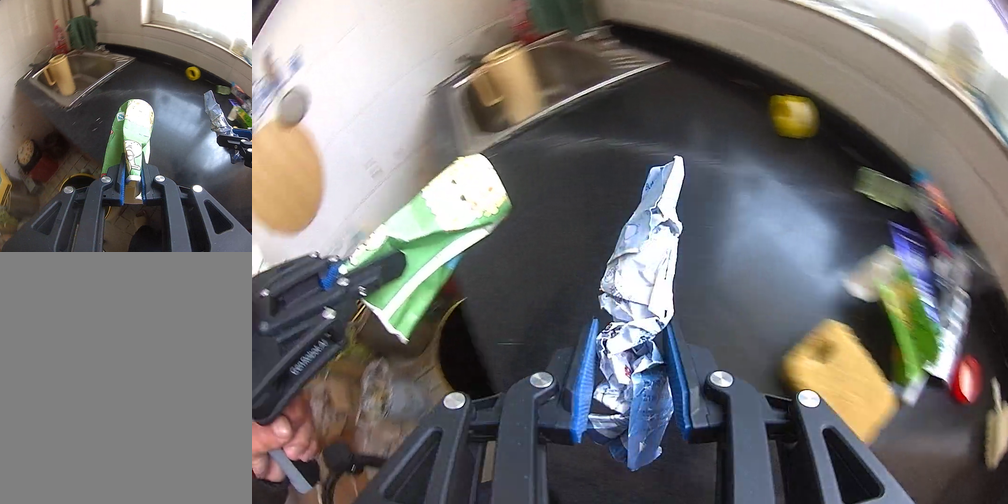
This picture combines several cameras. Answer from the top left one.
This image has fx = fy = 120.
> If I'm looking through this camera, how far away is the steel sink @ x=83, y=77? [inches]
Approx. 28.3 inches.
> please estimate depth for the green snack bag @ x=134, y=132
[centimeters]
Approx. 12.8 centimeters.
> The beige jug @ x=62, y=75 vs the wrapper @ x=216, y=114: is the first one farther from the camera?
Yep.
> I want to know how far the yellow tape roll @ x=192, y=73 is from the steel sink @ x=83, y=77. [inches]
Approx. 25.3 inches.
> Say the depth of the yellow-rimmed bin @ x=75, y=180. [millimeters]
Approx. 498 millimeters.
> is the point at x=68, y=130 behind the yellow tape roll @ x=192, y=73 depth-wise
Nope.
